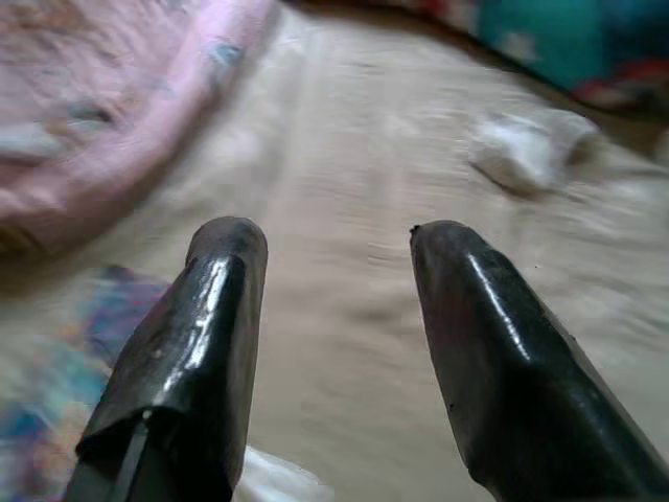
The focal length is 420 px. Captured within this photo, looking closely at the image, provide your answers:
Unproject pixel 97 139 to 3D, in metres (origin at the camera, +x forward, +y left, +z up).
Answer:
(0.505, 0.289, 0.133)

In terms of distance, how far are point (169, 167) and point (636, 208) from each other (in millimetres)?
610

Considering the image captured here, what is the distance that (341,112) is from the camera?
648 millimetres

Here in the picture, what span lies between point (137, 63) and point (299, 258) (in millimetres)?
442

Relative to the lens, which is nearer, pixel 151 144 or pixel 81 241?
pixel 81 241

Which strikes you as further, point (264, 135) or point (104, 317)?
point (264, 135)

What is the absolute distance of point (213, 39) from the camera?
2.211 ft

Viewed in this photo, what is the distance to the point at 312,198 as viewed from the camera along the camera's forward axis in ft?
1.725

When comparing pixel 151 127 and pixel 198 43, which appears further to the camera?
pixel 198 43

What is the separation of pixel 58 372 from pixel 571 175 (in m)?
0.646

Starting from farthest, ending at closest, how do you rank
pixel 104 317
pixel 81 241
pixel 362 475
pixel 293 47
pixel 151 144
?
pixel 293 47 → pixel 151 144 → pixel 81 241 → pixel 104 317 → pixel 362 475

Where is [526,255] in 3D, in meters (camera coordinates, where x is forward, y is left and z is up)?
(0.488, -0.223, -0.008)

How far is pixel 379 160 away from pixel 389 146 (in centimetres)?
3.5

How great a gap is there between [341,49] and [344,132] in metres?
0.262

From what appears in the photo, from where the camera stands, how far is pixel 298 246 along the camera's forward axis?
1.560 feet

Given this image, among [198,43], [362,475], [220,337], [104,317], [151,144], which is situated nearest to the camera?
[220,337]

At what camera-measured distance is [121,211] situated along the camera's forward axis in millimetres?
485

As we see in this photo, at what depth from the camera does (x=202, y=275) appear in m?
0.068

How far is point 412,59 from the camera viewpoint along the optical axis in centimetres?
78.0

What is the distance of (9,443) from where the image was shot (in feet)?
1.041

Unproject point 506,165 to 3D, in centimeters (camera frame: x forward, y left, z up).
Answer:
(55.7, -22.8, 11.1)

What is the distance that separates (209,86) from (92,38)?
0.280m

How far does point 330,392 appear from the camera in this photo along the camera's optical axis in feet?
1.210
